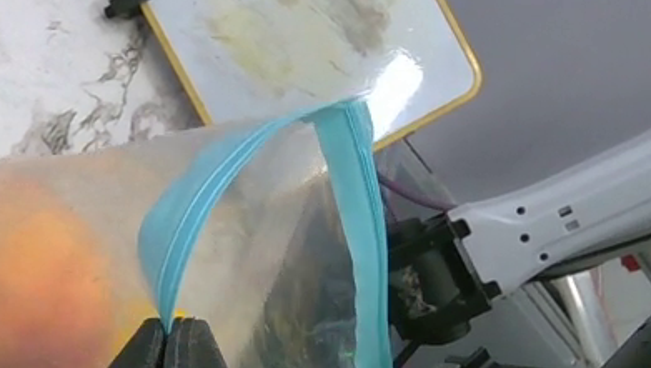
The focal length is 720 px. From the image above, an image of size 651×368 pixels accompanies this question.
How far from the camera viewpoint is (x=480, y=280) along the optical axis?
1.645 ft

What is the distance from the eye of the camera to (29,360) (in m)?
0.183

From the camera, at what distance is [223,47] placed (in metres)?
0.555

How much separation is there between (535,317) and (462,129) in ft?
0.946

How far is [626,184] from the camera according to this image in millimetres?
487

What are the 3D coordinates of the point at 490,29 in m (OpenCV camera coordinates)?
(0.155, -0.148, 0.751)

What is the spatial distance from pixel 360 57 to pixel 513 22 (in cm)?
22.9

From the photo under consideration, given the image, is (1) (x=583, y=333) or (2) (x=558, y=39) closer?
(2) (x=558, y=39)

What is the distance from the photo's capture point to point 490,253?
0.501 m

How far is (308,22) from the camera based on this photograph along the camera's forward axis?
0.571m

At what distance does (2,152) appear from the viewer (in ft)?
1.381

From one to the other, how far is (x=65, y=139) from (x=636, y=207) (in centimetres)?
36.7

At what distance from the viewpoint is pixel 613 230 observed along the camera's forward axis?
0.490 meters

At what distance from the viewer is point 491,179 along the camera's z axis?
0.861 metres

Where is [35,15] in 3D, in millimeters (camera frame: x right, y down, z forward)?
(-201, -118, 486)

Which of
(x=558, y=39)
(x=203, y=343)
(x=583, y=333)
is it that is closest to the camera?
(x=203, y=343)

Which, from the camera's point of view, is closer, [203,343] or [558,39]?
[203,343]

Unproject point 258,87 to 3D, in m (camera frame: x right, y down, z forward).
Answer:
(-0.053, -0.073, 0.558)

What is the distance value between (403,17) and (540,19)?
8.02 inches

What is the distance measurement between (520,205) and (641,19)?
305mm

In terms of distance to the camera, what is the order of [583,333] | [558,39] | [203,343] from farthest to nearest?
1. [583,333]
2. [558,39]
3. [203,343]

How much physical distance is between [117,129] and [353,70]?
188mm
